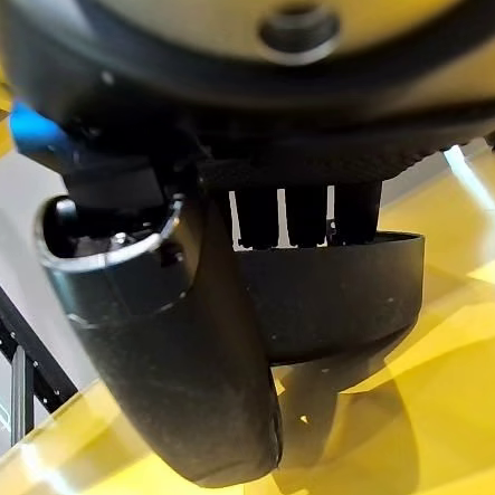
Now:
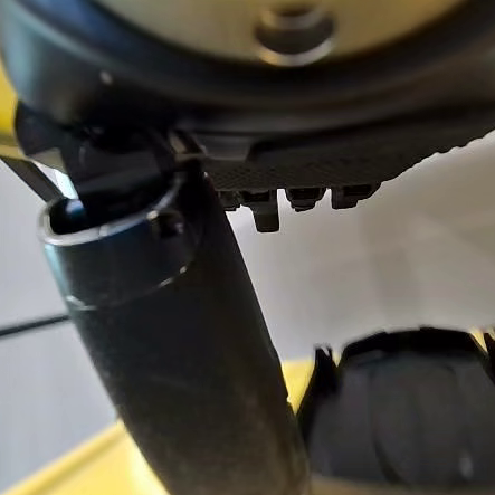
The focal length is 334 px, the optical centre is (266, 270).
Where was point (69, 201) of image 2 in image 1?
on the gripper
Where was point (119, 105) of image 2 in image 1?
on the gripper
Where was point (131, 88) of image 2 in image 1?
on the gripper
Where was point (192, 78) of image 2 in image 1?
on the gripper
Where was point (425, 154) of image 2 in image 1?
on the gripper
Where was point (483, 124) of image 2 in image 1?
on the gripper
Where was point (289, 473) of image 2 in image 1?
on the gripper
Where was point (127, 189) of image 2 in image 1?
on the gripper
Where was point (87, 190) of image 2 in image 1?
on the gripper
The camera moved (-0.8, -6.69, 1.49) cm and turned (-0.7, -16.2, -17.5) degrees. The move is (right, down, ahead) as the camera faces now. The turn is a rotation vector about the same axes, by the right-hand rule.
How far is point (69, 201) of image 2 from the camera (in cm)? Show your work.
In image 1: it moves with the camera, so can't triangulate
Depth by eye ≈ 6.2 cm
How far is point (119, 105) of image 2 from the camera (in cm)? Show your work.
In image 1: it moves with the camera, so can't triangulate
Depth by eye ≈ 5.4 cm
